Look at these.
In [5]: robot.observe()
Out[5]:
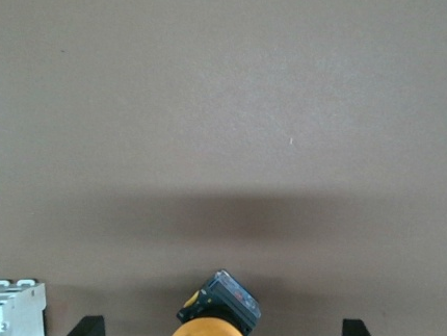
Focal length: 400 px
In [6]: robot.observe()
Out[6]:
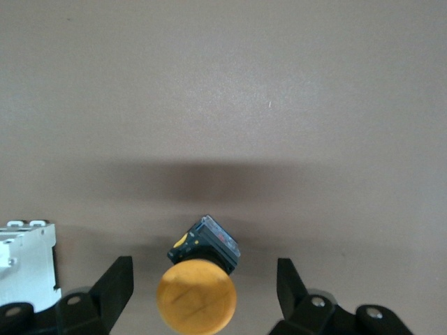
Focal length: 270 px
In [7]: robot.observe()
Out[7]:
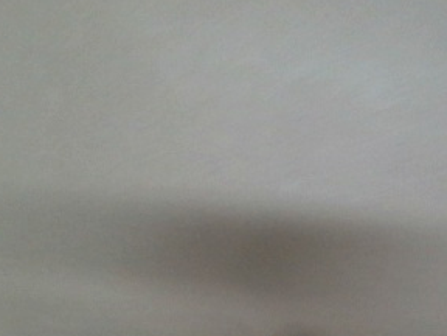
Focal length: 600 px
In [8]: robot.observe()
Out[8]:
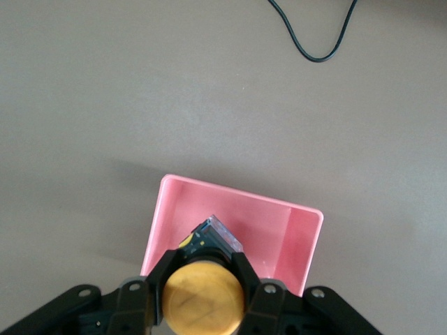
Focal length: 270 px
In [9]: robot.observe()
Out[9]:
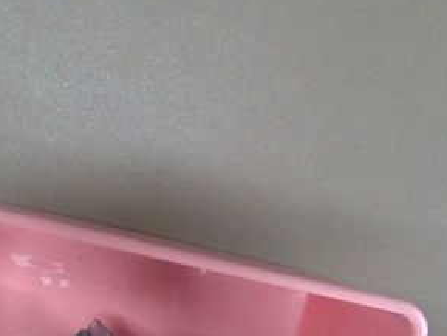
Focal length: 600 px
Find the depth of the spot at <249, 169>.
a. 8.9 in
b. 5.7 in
a

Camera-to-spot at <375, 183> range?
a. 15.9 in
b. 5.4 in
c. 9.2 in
c

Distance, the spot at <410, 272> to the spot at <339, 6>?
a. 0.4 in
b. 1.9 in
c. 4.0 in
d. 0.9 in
c

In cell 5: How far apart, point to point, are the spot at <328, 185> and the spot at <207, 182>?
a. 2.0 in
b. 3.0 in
b

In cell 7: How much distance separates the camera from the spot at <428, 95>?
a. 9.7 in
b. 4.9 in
a

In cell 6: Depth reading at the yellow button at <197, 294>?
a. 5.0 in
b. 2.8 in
a

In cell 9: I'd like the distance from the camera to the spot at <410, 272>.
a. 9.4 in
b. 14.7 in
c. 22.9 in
a

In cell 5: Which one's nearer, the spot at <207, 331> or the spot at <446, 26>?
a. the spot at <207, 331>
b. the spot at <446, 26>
a

